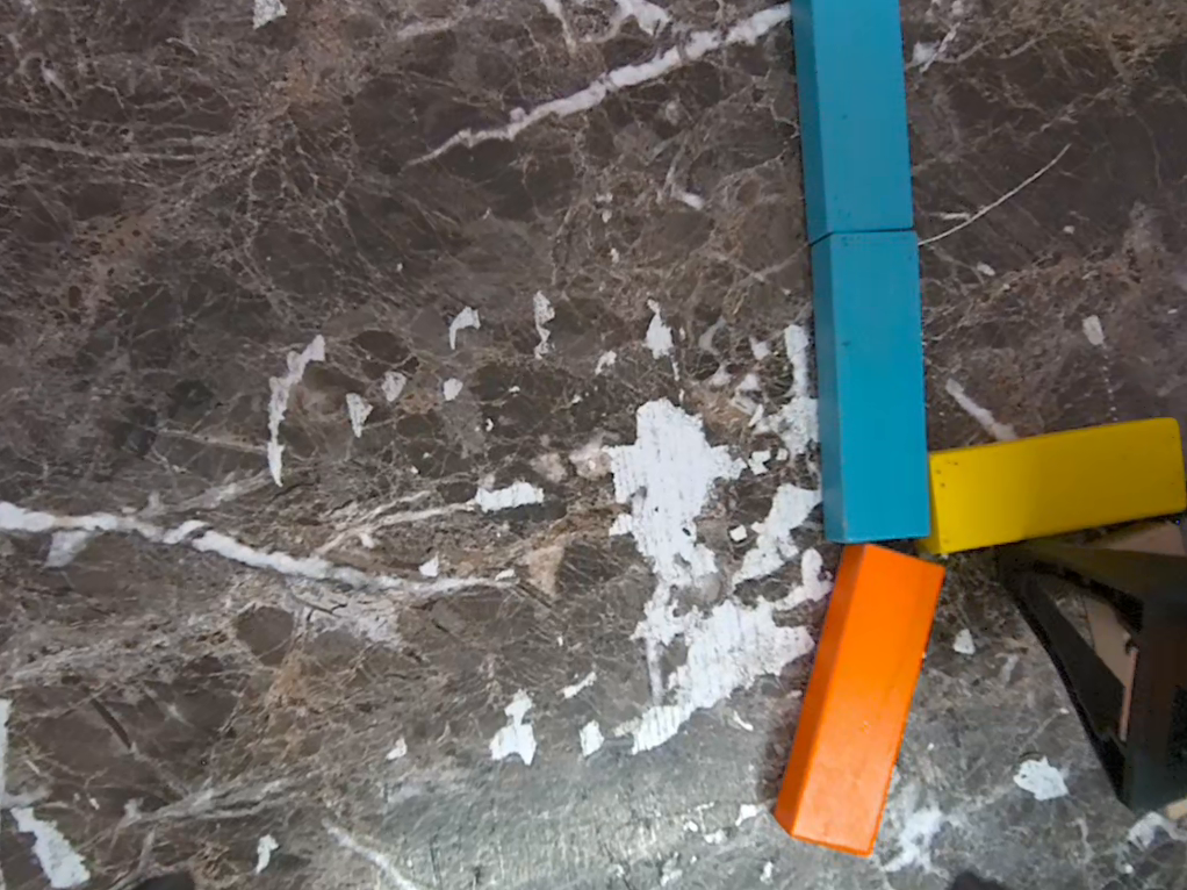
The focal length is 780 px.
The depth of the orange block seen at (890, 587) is 0.248 meters.
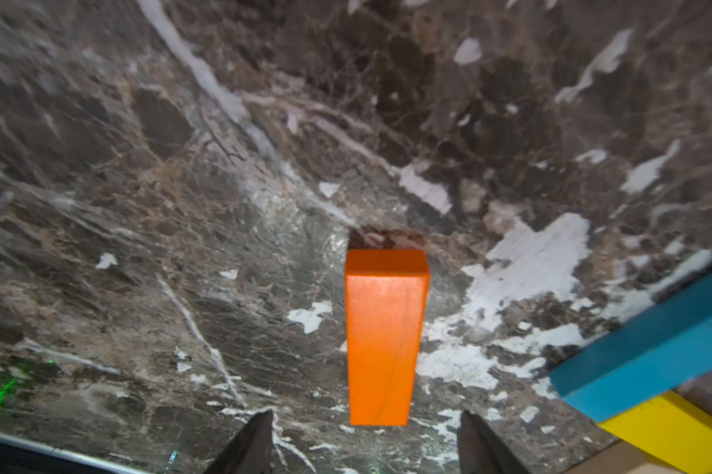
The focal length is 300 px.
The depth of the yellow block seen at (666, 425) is 0.141 meters.
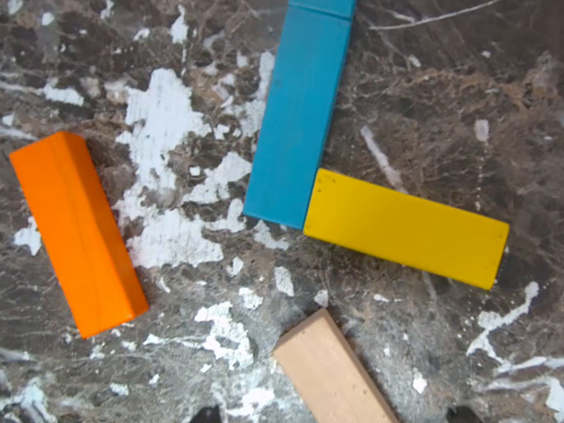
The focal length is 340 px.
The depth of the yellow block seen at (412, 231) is 0.157 meters.
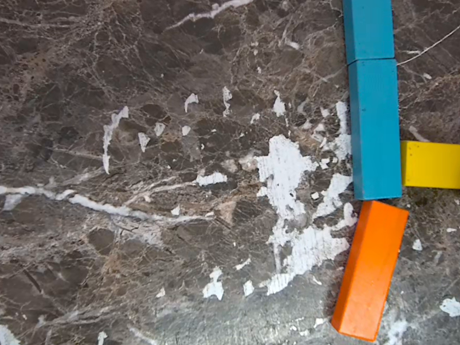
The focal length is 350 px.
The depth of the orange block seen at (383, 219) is 0.249 meters.
